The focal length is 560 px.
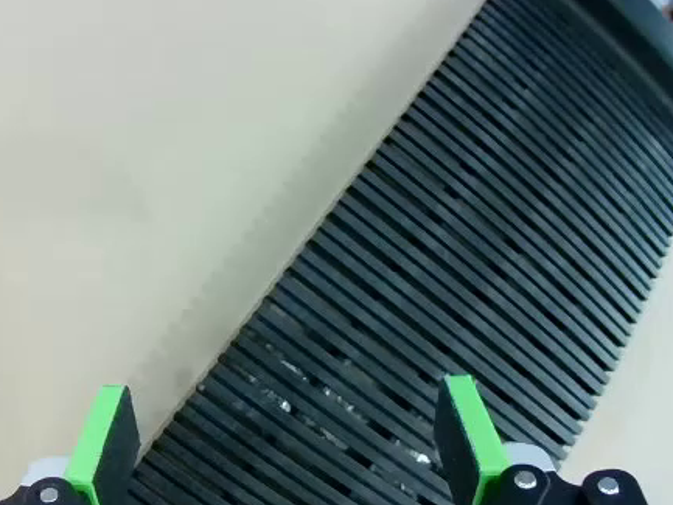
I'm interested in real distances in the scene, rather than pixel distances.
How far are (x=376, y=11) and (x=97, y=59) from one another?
0.504 ft

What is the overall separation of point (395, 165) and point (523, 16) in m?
0.126

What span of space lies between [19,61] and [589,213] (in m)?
0.311

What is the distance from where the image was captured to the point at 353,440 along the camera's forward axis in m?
0.240

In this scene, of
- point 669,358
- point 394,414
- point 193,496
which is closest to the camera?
point 193,496

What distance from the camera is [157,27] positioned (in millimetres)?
262

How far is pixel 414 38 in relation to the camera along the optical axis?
298mm

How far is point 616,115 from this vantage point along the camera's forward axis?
0.982ft

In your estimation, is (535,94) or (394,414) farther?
(535,94)

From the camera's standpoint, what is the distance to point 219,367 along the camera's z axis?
0.230 m

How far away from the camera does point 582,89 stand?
293mm

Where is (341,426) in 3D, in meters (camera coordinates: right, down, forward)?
(0.003, 0.077, 0.242)

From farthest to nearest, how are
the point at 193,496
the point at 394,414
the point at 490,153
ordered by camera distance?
the point at 490,153 > the point at 394,414 > the point at 193,496

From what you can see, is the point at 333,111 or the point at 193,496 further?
the point at 333,111

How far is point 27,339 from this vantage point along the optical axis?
22.9 centimetres

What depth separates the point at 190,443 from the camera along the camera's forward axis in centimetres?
22.1

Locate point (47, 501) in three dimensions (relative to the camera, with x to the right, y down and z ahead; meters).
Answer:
(-0.052, 0.047, 0.088)

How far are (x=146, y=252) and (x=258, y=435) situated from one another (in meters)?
0.097

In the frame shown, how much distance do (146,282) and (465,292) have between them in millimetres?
148

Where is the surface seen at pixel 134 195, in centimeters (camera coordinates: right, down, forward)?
(-9.4, -2.7, 25.0)

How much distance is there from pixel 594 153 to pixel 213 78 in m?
0.210

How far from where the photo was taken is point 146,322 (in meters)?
0.245

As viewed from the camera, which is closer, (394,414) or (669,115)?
(394,414)
